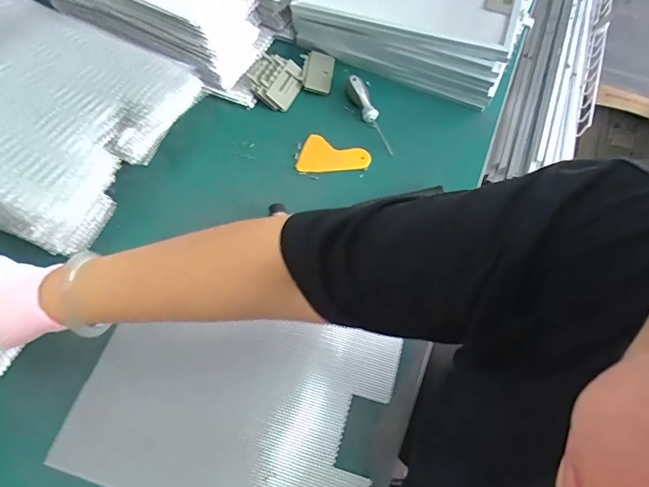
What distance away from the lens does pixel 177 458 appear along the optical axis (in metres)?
0.506

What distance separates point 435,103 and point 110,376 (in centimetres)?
61.3

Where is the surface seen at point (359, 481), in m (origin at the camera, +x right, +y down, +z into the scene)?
(0.036, 0.243, 0.447)

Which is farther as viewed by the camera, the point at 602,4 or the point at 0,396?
the point at 602,4

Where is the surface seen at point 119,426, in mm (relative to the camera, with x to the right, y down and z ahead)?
(-231, 206, 492)

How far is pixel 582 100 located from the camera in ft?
3.033

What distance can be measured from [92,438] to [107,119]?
353mm

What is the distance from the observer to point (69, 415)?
0.476 metres

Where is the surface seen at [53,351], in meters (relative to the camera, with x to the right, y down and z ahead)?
(-0.310, 0.123, 0.500)

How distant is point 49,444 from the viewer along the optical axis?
18.51 inches

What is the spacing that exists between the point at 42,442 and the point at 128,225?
272 millimetres

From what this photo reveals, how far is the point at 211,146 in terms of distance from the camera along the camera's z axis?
645 millimetres

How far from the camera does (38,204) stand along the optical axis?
0.420 m

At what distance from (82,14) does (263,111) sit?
1.050 ft

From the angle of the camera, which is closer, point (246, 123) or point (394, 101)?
point (246, 123)

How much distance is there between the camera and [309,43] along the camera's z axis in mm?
743

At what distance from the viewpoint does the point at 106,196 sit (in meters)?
0.591

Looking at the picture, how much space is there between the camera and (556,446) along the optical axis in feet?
0.727

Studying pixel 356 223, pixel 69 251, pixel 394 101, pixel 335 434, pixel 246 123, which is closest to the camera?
pixel 356 223

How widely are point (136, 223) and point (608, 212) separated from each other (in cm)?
55.1

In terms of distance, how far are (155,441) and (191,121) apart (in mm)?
437

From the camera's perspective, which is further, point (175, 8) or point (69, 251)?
point (175, 8)

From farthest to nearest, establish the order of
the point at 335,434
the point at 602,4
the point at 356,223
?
the point at 602,4 > the point at 335,434 > the point at 356,223
